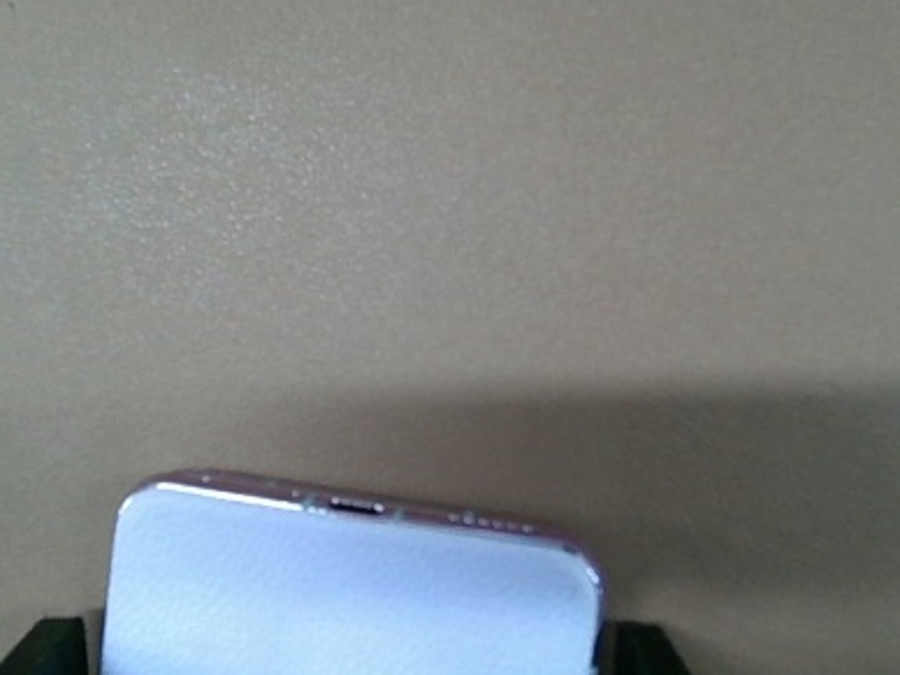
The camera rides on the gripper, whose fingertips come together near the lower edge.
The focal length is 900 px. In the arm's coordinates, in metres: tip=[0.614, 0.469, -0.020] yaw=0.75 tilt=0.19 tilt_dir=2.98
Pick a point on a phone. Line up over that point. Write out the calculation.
Phone: at (344, 629)
Going straight down, the gripper lands at: (359, 645)
Gap right in the image ≈ 0.004 m
Gap up in the image ≈ 0.014 m
Image right, in the arm's axes = (cos(yaw), sin(yaw)) = (cos(0.75), sin(0.75)) = (0.732, 0.682)
Image up, in the arm's axes = (-sin(yaw), cos(yaw)) = (-0.682, 0.732)
Move = gap right × image right + gap up × image up = 0.004 × (0.732, 0.682) + 0.014 × (-0.682, 0.732) = (-0.007, 0.013) m
New position = tip + move = (0.614, 0.469) + (-0.007, 0.013) = (0.607, 0.482) m
Distance to move = √((-0.007)² + 0.013²) = 0.015 m
Lined up to begin with (within 0.02 m)? 0.015 < 0.02, so yes
